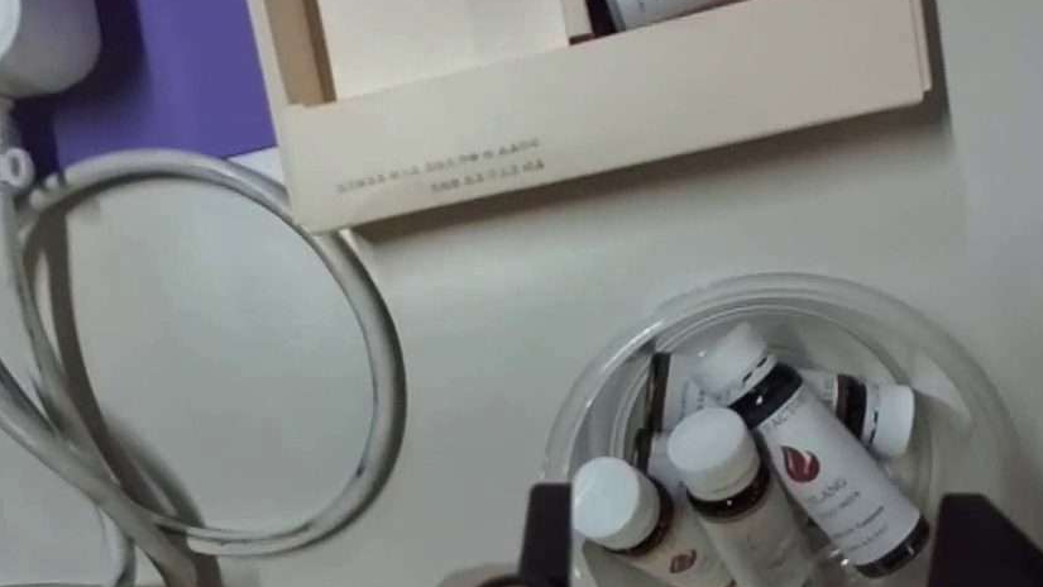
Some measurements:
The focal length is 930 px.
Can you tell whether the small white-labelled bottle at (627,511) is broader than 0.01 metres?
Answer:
Yes.
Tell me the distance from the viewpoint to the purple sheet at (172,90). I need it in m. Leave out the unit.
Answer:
0.307
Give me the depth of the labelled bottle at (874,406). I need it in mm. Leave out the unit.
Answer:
272
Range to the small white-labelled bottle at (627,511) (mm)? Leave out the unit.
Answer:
236
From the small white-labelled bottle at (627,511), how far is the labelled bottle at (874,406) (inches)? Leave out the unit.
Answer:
3.4
